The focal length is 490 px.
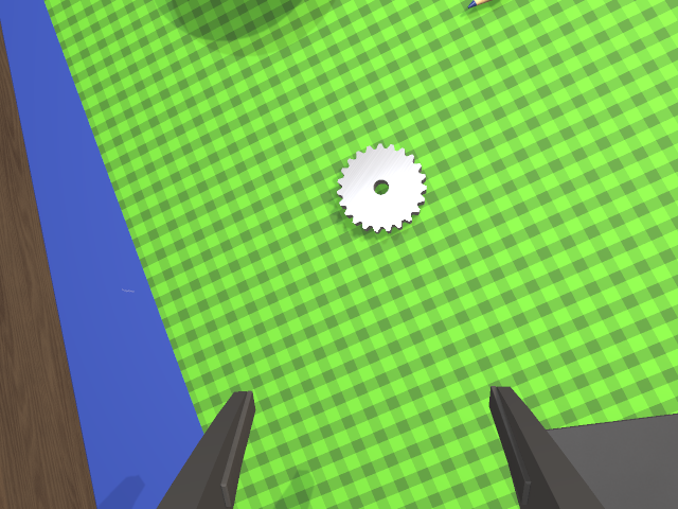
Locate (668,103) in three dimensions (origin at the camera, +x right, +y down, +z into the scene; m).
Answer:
(0.155, -0.071, 0.233)

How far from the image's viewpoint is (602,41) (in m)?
0.241

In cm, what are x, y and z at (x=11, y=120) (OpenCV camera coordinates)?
(-87.3, -35.7, 131.8)

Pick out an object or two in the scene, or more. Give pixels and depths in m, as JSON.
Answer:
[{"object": "gear", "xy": [378, 173], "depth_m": 0.244}]

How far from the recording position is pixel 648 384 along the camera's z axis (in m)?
0.221

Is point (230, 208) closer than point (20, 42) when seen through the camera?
Yes

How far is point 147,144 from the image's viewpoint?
277 mm

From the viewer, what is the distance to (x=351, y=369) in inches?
9.63

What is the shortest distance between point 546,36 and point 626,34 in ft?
0.121

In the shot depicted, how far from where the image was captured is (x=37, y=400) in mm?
1215

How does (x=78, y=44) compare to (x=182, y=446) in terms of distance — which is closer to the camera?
(x=182, y=446)

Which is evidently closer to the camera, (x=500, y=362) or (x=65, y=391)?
(x=500, y=362)

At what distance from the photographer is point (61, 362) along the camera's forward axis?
121.5 centimetres

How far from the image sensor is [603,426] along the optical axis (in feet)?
0.724

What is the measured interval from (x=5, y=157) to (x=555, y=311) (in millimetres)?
1484

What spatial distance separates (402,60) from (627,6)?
0.363 ft

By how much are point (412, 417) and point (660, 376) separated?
0.367ft

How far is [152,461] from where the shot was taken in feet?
0.844
